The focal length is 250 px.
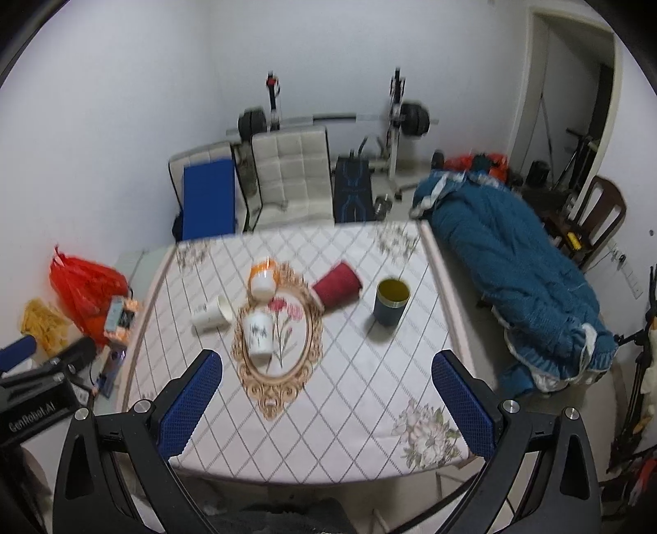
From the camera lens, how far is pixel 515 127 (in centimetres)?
189.2

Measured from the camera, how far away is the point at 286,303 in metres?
0.65

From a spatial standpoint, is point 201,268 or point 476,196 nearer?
point 201,268

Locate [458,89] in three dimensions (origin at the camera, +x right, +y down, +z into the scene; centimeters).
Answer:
(127.9, -183.2, 167.8)

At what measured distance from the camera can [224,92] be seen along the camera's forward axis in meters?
1.67

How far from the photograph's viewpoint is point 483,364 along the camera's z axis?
1206 millimetres

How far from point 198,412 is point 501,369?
5.233 feet

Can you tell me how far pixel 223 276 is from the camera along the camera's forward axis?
71.6 centimetres

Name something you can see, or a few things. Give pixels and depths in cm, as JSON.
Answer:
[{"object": "oval medallion", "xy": [279, 369], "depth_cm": 54.1}, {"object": "orange cup", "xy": [263, 277], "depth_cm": 61.8}, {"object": "blue cup", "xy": [391, 302], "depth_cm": 51.0}, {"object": "red cup", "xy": [337, 284], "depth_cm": 59.0}, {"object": "white floral cup", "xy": [259, 332], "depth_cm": 53.2}]

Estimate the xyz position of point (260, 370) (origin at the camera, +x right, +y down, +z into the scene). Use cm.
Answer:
(-15.2, 20.8, 54.1)

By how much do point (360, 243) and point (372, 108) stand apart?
189.2 centimetres

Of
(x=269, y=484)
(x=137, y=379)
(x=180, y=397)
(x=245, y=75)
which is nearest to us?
(x=180, y=397)

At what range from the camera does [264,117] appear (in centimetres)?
175.8

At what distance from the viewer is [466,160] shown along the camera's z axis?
2037 mm

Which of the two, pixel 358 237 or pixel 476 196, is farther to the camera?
pixel 476 196

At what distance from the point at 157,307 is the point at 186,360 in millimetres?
234

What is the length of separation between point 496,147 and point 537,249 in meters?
1.82

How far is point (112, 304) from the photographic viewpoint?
22.82 inches
